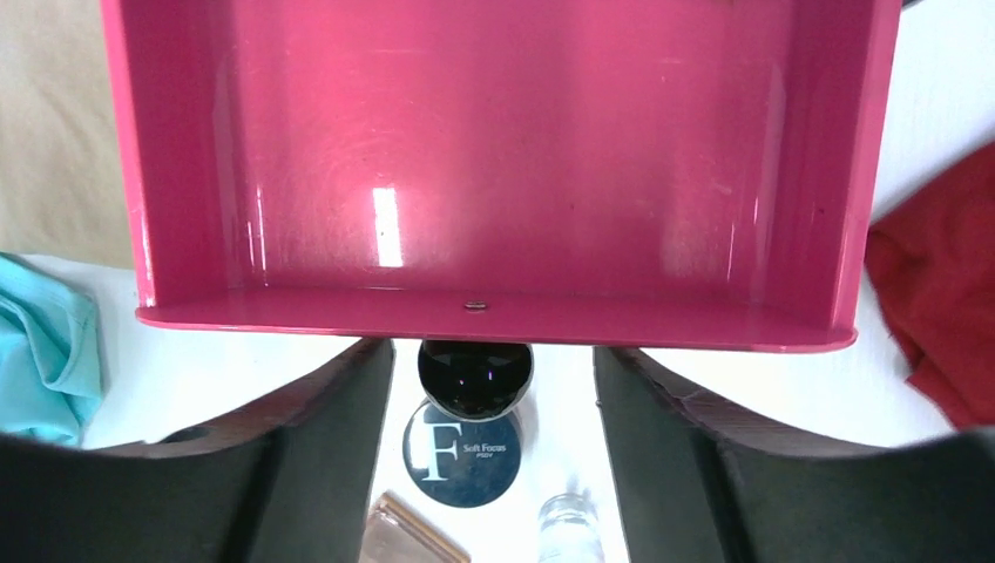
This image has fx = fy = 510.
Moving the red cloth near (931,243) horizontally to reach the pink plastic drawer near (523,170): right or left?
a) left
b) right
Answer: a
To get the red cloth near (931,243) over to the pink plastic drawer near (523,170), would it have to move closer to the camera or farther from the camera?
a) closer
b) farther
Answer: a
